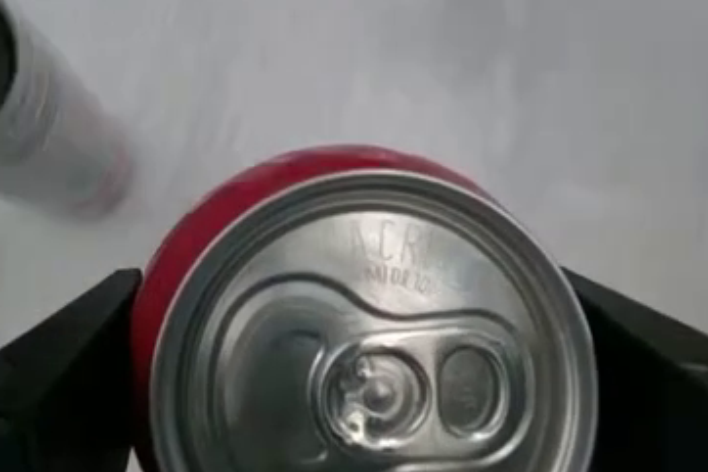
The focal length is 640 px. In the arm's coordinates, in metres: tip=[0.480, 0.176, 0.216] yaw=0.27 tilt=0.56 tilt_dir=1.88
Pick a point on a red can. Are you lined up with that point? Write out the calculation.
Red can: at (364, 373)
Where the gripper would land: (347, 315)
Gap right in the picture ≈ 0.001 m
Gap up in the picture ≈ -0.009 m
Picture right, in the arm's axes = (cos(yaw), sin(yaw)) = (cos(0.27), sin(0.27)) = (0.964, 0.267)
Picture up, in the arm's axes = (-sin(yaw), cos(yaw)) = (-0.267, 0.964)
Move = gap right × picture right + gap up × picture up = 0.001 × (0.964, 0.267) + (-0.009) × (-0.267, 0.964) = (0.003, -0.008) m
Goal = tip + move = (0.480, 0.176) + (0.003, -0.008) = (0.483, 0.168) m
Distance to move = √(0.003² + (-0.008)²) = 0.009 m
Lined up (within 0.02 m)? 0.009 < 0.02, so yes
